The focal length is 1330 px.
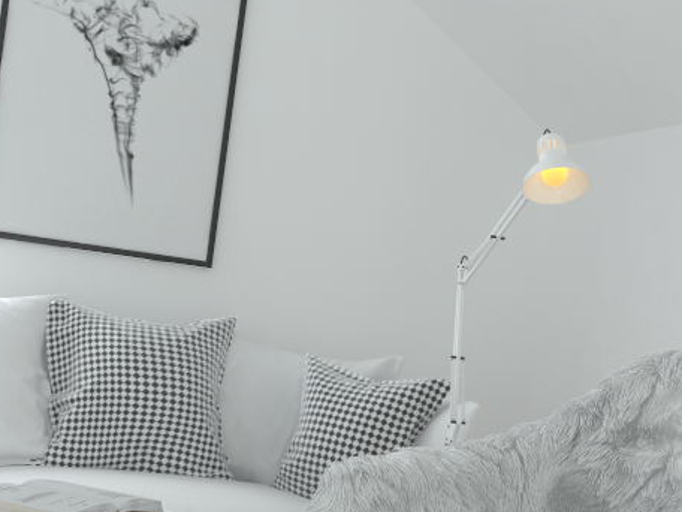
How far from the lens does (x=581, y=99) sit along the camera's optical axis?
4147 millimetres

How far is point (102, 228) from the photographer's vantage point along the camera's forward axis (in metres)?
4.08

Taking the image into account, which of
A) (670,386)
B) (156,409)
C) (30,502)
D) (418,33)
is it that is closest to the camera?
(30,502)

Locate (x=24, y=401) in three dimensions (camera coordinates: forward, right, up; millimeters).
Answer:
(3466, -822, -380)

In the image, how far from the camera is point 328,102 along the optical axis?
4308 millimetres

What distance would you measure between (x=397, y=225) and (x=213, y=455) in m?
1.16

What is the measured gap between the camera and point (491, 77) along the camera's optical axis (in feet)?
14.7

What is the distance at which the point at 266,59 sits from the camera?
4246 millimetres

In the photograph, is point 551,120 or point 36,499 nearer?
point 36,499

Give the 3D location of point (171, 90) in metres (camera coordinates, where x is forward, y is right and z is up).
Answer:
(4.14, -0.52, 0.51)

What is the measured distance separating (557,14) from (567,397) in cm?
123

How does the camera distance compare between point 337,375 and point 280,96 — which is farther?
point 280,96

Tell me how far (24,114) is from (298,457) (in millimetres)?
1357

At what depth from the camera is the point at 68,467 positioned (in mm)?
3419

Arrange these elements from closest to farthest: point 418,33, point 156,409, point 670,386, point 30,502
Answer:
1. point 30,502
2. point 670,386
3. point 156,409
4. point 418,33

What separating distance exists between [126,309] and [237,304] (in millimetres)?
348

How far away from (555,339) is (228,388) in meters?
1.22

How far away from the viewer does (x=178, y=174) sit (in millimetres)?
4150

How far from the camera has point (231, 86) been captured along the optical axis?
420cm

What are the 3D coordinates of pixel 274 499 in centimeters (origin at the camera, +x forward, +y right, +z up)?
(335, -17, -62)

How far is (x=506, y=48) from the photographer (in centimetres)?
421

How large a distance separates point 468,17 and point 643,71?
0.69 metres

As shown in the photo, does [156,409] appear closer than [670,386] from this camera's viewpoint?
No
